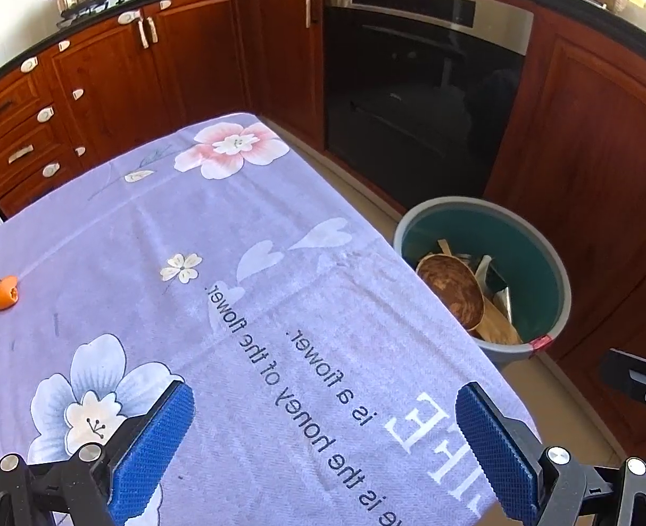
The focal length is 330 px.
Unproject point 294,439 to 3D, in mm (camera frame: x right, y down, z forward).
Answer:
(-18, 108, 180)

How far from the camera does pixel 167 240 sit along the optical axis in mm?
298

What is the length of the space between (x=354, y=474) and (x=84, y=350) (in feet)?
0.772

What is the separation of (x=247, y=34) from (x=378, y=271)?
128.8 centimetres

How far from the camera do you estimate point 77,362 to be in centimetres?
20.9

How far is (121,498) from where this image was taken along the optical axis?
2.03 inches

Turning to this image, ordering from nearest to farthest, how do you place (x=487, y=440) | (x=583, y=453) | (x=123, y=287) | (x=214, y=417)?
(x=487, y=440), (x=214, y=417), (x=123, y=287), (x=583, y=453)

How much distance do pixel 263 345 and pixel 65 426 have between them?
0.593 feet

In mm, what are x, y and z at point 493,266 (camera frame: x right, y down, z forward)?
(258, 1, 448)

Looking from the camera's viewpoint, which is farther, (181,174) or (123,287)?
(181,174)

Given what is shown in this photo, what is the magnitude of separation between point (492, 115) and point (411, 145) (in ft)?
0.867

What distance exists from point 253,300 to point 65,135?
124.6 cm

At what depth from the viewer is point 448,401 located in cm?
19.4

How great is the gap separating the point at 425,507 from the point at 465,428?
0.100m

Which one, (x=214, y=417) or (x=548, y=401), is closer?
(x=214, y=417)

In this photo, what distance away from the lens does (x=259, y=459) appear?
0.171 m

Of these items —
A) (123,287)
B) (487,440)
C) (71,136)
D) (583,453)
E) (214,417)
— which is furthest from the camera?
(71,136)

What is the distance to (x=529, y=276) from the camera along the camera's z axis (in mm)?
401

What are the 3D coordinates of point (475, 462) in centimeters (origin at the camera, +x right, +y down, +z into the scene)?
(9.8, 12.4, 16.3)

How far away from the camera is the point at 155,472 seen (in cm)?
7.2

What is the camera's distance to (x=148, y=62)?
0.935 m

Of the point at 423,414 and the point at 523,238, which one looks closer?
the point at 423,414

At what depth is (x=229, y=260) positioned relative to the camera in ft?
0.912
